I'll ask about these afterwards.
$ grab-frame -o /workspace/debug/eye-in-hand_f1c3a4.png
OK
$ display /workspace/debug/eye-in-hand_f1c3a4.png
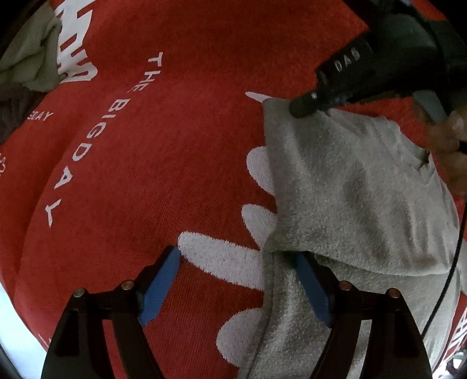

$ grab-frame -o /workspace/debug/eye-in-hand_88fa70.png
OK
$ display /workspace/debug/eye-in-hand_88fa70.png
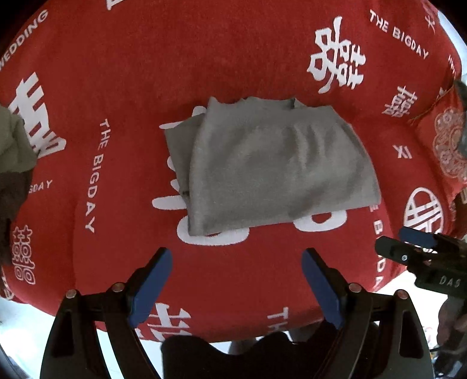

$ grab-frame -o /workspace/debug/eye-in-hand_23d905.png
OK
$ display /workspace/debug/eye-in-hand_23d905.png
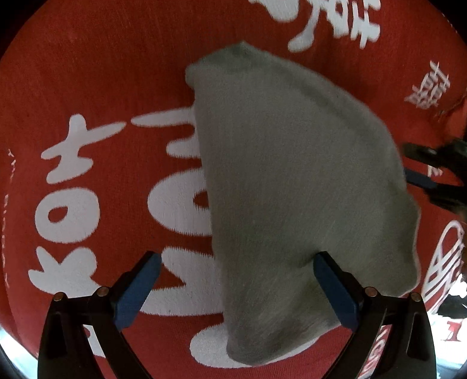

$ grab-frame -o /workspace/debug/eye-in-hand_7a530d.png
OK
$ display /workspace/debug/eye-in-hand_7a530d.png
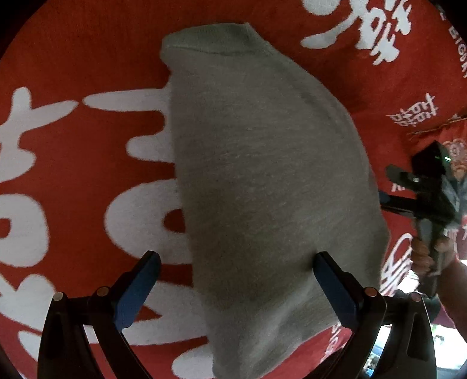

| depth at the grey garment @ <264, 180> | 11.9 cm. |
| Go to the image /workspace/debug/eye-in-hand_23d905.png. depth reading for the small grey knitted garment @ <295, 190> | 12.3 cm. |
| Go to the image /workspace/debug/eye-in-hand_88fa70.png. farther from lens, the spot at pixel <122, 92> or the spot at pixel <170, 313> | The spot at pixel <122, 92>. |
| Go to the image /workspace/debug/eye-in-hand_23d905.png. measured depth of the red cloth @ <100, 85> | 17.1 cm. |
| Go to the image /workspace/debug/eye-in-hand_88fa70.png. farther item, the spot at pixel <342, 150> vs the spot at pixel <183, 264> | The spot at pixel <342, 150>. |
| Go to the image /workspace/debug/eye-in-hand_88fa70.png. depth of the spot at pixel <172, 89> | 33.7 cm. |
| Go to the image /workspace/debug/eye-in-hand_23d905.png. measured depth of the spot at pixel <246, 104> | 14.4 cm. |
